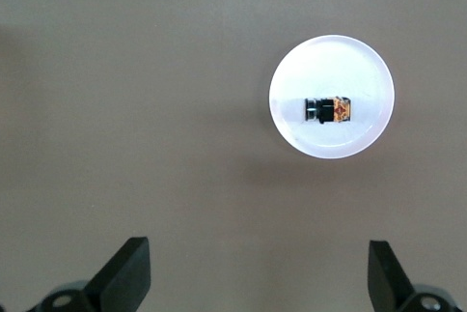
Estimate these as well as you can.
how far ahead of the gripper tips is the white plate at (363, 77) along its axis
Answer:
41 centimetres in the pointing direction.
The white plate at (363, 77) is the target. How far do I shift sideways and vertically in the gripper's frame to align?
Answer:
The gripper should go 13 centimetres to the right and 7 centimetres up.
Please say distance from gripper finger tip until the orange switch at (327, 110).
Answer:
Close to 40 centimetres.
